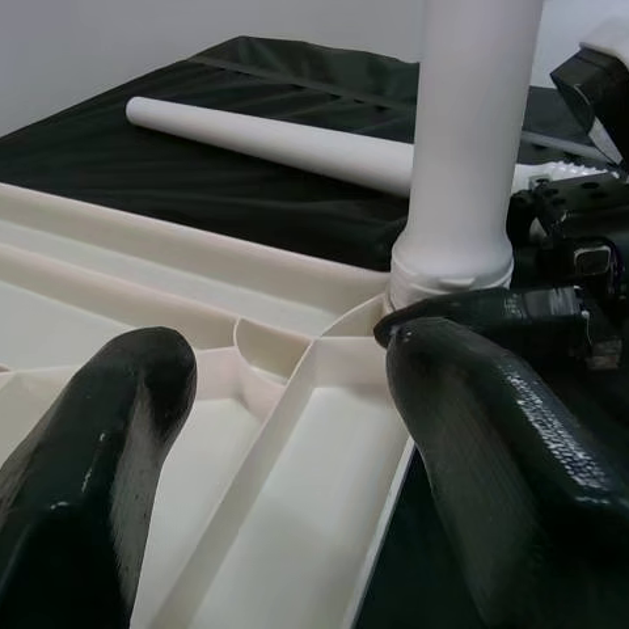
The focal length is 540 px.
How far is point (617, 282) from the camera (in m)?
0.209
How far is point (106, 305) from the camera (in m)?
0.275
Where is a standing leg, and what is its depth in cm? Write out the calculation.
Pixel: (468, 146)
Opposite edges: (414, 147), (515, 159)
Size in pixels = √((515 - 414)² + (159 - 147)²) = 102 px
True size ≈ 3.7 cm
Depth = focal length × true size / size in pixels = 540 × 3.7 / 102 = 19.6 cm
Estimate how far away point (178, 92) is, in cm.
56.0
